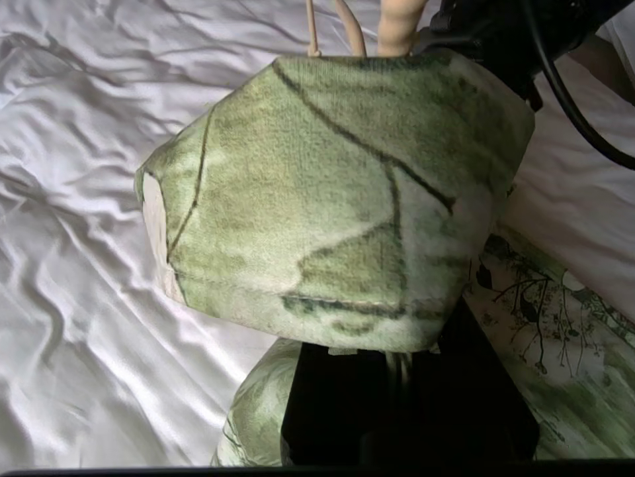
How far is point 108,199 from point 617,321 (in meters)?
0.451

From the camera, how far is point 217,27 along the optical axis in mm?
494

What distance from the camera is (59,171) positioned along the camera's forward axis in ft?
1.310

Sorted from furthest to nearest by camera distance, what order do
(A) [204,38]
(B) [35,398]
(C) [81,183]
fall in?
(A) [204,38]
(C) [81,183]
(B) [35,398]

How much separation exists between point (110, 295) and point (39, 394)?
8.5cm

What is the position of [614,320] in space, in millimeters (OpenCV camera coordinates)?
(250, 69, 348)

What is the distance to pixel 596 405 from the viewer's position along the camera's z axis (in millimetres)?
321

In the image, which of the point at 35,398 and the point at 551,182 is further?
the point at 551,182

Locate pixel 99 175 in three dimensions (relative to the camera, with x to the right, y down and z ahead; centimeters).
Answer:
(-19.8, -5.7, 39.8)

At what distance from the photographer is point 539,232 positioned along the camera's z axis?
1.293ft

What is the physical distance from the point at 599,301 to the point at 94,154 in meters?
0.471

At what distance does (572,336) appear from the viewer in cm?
34.4

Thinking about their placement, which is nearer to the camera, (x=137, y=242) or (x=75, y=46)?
(x=137, y=242)

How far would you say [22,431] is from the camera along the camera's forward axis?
31.0cm

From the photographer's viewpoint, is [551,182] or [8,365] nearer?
[8,365]

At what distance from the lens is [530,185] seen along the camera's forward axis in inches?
16.49

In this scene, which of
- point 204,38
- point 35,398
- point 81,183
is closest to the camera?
point 35,398

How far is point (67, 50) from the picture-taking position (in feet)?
1.537

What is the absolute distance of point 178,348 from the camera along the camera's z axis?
13.15 inches

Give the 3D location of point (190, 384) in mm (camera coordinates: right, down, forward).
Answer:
(-95, 110, 325)

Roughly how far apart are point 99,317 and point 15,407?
3.21 inches

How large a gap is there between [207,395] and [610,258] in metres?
0.371

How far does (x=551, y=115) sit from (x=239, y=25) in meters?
0.366
